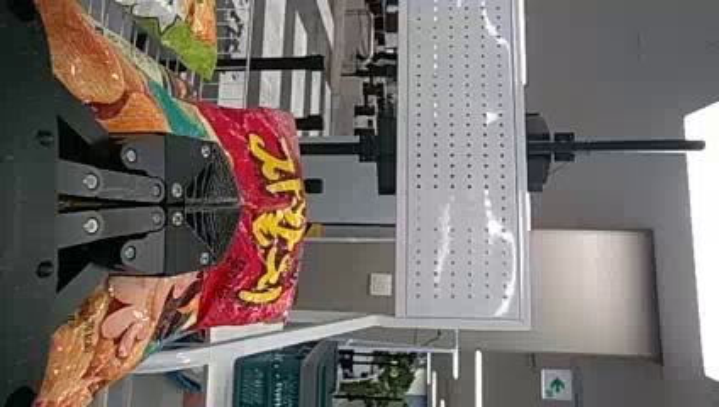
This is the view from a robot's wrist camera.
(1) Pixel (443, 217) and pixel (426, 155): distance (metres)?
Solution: Approximately 0.10 meters.
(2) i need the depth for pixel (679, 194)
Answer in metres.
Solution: Approximately 1.90 meters.
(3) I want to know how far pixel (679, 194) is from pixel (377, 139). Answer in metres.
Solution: Approximately 1.65 meters.
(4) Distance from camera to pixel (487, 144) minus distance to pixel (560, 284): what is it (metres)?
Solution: Approximately -1.51 meters.
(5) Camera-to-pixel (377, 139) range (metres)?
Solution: Approximately 1.48 meters.
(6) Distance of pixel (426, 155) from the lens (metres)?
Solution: Approximately 0.55 meters.
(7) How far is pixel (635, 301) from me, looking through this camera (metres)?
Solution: Approximately 2.01 meters.
